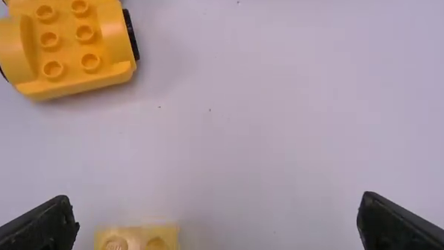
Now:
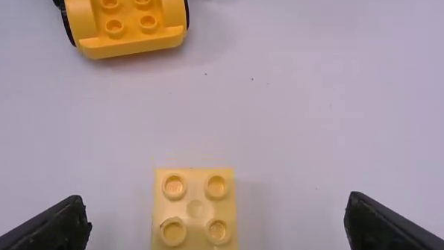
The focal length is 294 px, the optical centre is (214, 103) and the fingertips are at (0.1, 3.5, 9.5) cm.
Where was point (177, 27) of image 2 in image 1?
[123, 63]
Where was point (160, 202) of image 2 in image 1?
out of view
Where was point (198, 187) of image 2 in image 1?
[138, 248]
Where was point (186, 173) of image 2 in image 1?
[125, 235]
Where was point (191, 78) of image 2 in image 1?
[144, 113]
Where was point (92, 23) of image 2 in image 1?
[26, 67]
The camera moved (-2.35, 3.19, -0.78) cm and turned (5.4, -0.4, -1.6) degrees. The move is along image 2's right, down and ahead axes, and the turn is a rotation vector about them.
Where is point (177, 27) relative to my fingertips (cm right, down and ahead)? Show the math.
In image 1: (123, 63)
Lens distortion: small
With the camera's turn undone = (123, 63) rotated by (-5.4, 0.4, 1.6) degrees = (127, 89)
Shift in y = 89 - 27 = 62 px
Pixels from centre = 89 - 103 = -14 px
Depth = (focal length * move down - pixels from centre * move ahead) / shift = (294 * 3.19 - (-14) * (-0.78)) / 62 = (937.86 - 10.92) / 62 = 926.94 / 62 = 15.0 cm
Right of the camera = (x - centre x) * depth / focal length = (177 - 214) * 15.0 / 294 = -1.9 cm
Down from the camera = (y - centre y) * depth / focal length = (27 - 103) * 15.0 / 294 = -3.9 cm
From the fingertips = (right, down, depth) - fingertips = (-1.9, -3.9, 15.0) - (0.1, 3.5, 9.5) = (-2.0, -7.4, 5.5) cm
Is that point where the fingertips would close? no
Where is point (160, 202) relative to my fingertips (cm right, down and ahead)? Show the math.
In image 1: out of view, so can't triangulate
Depth by eye: about 10.8 cm
Right of the camera = (x - centre x) * depth / focal length = (160 - 214) * 10.8 / 294 = -2.0 cm
Down from the camera = (y - centre y) * depth / focal length = (202 - 103) * 10.8 / 294 = 3.6 cm
From the fingertips = (right, down, depth) - fingertips = (-2.0, 3.6, 10.8) - (0.1, 3.5, 9.5) = (-2.1, 0.1, 1.3) cm
Is that point where the fingertips would close? maybe
